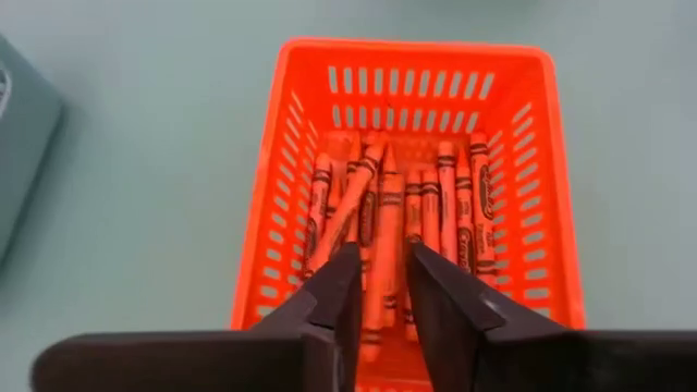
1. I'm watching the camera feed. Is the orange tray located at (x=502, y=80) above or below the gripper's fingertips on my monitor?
above
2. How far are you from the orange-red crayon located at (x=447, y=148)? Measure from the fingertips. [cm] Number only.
10.3
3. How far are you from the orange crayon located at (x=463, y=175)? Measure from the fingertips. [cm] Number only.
9.6
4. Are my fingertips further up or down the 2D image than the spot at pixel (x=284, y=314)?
up
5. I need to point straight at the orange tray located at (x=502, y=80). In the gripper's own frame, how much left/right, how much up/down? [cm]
right: 5.8, up: 5.2
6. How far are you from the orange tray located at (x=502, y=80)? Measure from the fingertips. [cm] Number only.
10.5
